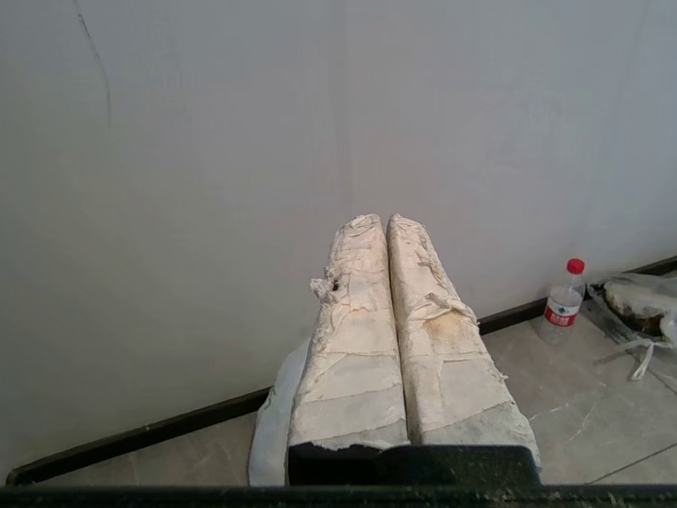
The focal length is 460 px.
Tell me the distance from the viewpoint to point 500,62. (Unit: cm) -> 70.7 cm from the camera.
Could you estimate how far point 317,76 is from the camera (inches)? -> 24.6 in from the camera.
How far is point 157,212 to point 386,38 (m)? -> About 0.404 m apart.
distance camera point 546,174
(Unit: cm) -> Roughly 87.0 cm.
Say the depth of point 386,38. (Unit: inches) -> Roughly 24.7 in.
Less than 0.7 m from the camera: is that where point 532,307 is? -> No.
